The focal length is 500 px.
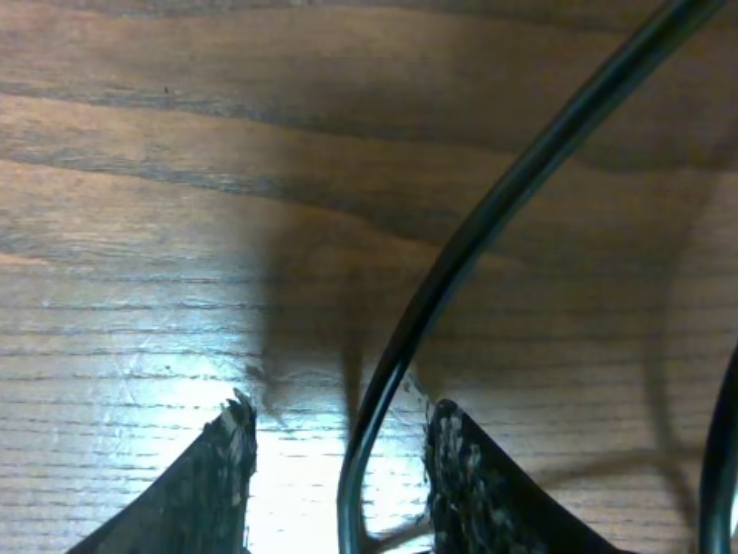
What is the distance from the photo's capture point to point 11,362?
0.11 metres

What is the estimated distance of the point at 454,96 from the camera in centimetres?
10.2

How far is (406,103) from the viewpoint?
0.10m

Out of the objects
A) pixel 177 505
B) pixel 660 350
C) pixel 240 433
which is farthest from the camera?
pixel 660 350

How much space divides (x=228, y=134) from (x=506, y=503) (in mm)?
84

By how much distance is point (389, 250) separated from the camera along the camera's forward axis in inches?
4.21

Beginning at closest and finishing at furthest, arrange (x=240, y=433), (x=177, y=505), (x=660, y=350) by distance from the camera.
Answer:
(x=177, y=505), (x=240, y=433), (x=660, y=350)

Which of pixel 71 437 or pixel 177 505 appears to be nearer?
pixel 177 505

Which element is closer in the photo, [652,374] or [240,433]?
[240,433]

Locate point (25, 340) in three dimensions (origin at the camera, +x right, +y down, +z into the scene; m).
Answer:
(-0.079, 0.015, 0.109)

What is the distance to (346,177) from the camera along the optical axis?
0.10 m

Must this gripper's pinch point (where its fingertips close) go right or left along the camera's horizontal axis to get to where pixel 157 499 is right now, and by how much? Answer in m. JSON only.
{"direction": "left", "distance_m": 0.021}

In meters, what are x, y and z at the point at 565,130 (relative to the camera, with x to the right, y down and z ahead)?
(0.039, -0.030, 0.104)

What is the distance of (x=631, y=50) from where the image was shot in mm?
102

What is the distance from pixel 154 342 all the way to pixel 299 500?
0.05 meters

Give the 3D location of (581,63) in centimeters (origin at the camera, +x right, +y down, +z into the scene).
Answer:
(4.2, -4.2, 10.2)

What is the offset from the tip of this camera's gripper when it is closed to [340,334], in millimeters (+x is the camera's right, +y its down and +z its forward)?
(1, -22, 15)

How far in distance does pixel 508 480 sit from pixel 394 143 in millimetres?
66

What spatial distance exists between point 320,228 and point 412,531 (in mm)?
74

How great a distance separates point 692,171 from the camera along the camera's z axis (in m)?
0.11

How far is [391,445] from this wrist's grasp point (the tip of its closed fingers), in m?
0.02

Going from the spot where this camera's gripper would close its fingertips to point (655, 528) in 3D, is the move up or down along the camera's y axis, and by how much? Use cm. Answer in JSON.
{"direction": "down", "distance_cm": 2.3}

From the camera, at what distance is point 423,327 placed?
11.0 centimetres

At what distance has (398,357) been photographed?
0.11 meters

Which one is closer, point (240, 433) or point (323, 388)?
point (240, 433)

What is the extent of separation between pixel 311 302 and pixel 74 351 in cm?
5.6

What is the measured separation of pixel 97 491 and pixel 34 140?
82mm
